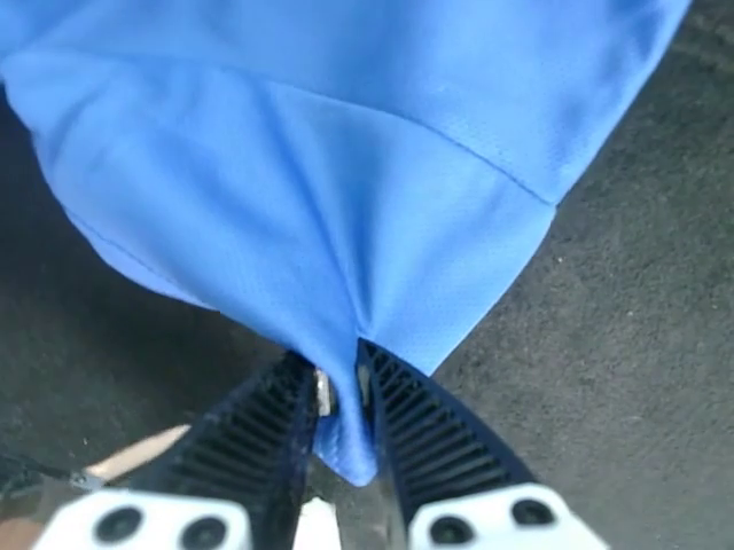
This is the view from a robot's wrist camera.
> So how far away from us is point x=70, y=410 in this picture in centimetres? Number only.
21.4
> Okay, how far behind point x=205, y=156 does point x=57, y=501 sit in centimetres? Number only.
9.5
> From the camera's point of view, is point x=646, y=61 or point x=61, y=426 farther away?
point x=61, y=426
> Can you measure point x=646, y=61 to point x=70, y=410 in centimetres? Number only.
24.2
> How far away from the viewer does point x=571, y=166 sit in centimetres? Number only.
15.3
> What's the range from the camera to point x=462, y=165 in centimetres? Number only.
15.2
